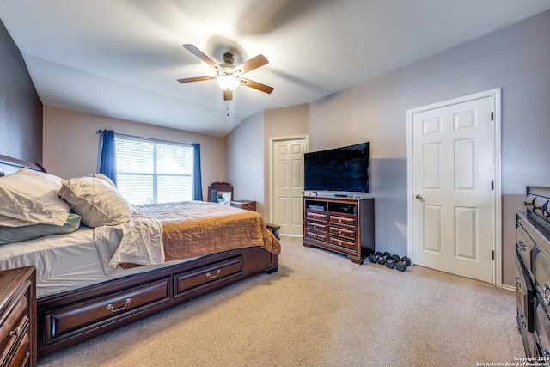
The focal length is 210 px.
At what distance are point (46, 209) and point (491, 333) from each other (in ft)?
10.0

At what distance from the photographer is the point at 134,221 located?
5.36ft

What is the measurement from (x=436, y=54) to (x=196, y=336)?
3736 mm

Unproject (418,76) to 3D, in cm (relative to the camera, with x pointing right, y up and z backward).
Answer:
(181, 134, -265)

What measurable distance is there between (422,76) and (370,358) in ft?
9.89

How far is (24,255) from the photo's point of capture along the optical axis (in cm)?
117

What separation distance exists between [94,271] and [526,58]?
4032 mm

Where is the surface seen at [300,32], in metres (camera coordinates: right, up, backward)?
(0.26, 1.54, -2.14)

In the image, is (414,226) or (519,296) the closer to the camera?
(519,296)

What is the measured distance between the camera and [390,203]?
2.92m

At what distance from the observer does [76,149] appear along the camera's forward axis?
3.71 meters

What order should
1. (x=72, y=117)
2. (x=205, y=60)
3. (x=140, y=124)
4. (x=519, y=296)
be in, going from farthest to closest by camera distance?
(x=140, y=124) > (x=72, y=117) > (x=205, y=60) > (x=519, y=296)

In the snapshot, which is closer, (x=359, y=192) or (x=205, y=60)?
(x=205, y=60)

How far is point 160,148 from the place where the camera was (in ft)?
15.3

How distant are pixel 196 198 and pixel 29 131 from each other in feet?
9.33

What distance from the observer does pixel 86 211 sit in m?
1.50

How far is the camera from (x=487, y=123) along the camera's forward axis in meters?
2.19

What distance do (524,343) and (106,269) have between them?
2692mm

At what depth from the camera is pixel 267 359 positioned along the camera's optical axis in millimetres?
1292

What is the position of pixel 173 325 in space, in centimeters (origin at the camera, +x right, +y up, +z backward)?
(-77, -107, -159)

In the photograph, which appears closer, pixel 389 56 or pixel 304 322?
pixel 304 322

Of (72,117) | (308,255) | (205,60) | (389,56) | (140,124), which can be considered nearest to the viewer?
(205,60)

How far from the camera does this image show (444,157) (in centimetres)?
248
